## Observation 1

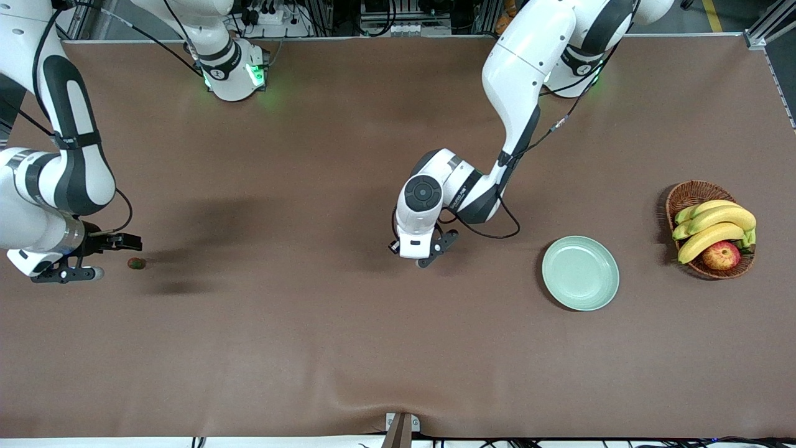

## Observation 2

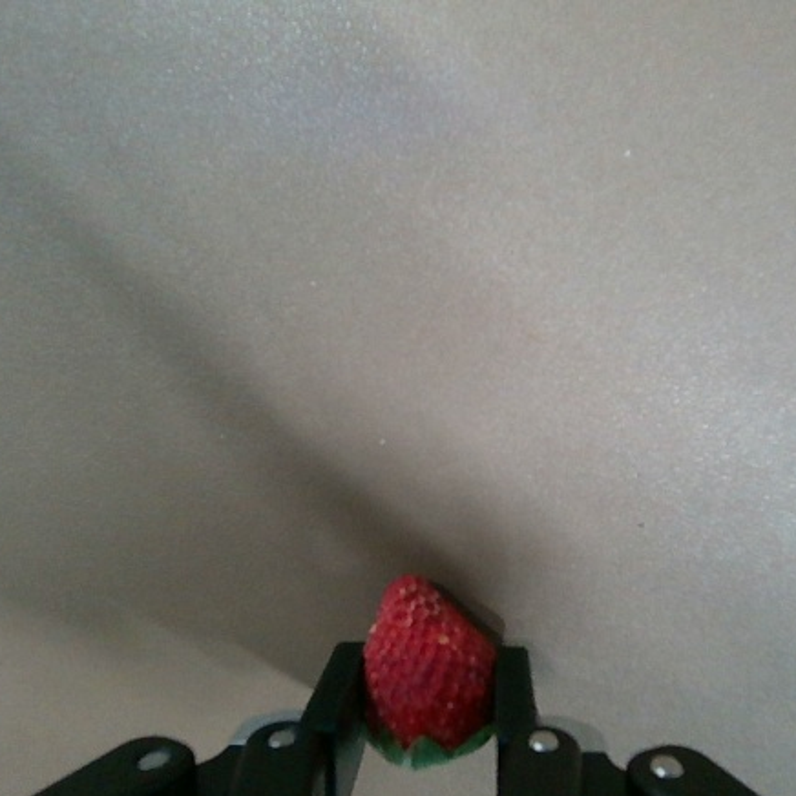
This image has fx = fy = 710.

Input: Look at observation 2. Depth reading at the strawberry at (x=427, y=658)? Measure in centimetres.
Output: 14.4
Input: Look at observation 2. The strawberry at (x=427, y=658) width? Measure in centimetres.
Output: 2.8
